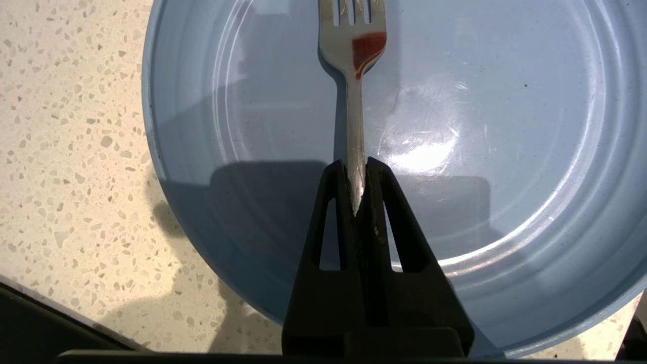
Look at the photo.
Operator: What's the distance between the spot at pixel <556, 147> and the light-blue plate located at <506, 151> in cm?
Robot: ~2.6 cm
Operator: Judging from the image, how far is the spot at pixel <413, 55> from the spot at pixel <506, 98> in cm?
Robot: ~5.4 cm
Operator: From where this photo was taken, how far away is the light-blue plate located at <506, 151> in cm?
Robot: ~17.2 cm
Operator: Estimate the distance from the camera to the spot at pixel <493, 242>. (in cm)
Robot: ~17.0 cm
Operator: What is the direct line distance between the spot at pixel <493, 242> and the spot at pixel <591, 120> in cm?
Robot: ~8.1 cm
